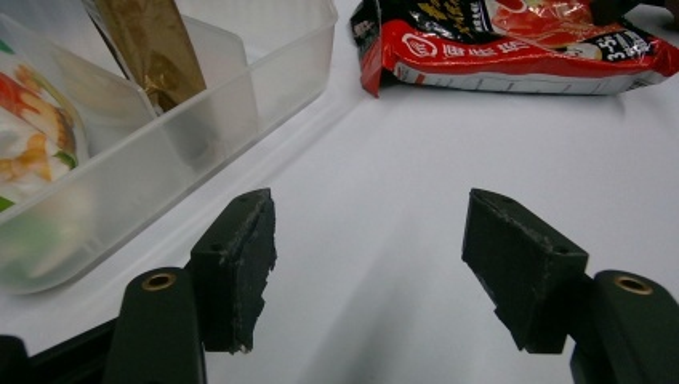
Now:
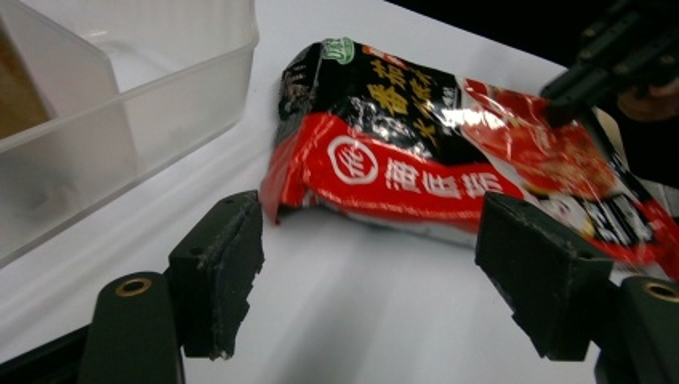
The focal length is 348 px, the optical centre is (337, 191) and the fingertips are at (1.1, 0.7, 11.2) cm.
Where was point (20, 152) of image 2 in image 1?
[190, 113]
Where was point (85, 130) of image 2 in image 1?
[227, 95]
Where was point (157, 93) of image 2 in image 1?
[271, 64]
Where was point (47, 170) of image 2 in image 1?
[206, 126]
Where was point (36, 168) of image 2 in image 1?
[200, 124]
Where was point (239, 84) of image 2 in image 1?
[323, 57]
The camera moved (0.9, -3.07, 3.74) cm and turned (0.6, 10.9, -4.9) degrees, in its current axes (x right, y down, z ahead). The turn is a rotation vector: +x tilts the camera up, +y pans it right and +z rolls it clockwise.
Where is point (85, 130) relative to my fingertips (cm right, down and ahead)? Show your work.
Match in image 1: (227, 95)
Lens distortion: small
With the camera's turn undone = (227, 95) rotated by (-0.6, -10.9, 4.9) degrees = (159, 79)
Parallax in x = 159 − 85 = 74 px
Pixels from centre = 159 − 337 = -178 px
Depth = (focal length × move right − pixels from centre × move ahead) / parallax = (348 × 0.9 − (-178) × 3.74) / 74 = (313.2 − (-665.72)) / 74 = 978.92 / 74 = 13.2 cm
Right of the camera = (x − centre x) × depth / focal length = (85 − 337) × 13.2 / 348 = -9.6 cm
Down from the camera = (y − centre y) × depth / focal length = (130 − 191) × 13.2 / 348 = -2.3 cm
Offset = (right, down, depth) − fingertips = (-9.6, -2.3, 13.2) − (1.1, 0.7, 11.2) = (-10.7, -3.0, 2.0) cm
Between the fingers? no
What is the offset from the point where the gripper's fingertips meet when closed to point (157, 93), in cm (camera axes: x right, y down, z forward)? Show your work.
Match in image 1: (271, 64)
Lens distortion: small
With the camera's turn undone = (271, 64) rotated by (-0.6, -10.9, 4.9) degrees = (211, 53)
Parallax in x = 211 − 157 = 54 px
Pixels from centre = 211 − 337 = -126 px
Depth = (focal length × move right − pixels from centre × move ahead) / parallax = (348 × 0.9 − (-126) × 3.74) / 54 = (313.2 − (-471.24)) / 54 = 784.44 / 54 = 14.5 cm
Right of the camera = (x − centre x) × depth / focal length = (157 − 337) × 14.5 / 348 = -7.5 cm
Down from the camera = (y − centre y) × depth / focal length = (93 − 191) × 14.5 / 348 = -4.1 cm
Offset = (right, down, depth) − fingertips = (-7.5, -4.1, 14.5) − (1.1, 0.7, 11.2) = (-8.6, -4.8, 3.3) cm
Between the fingers? no
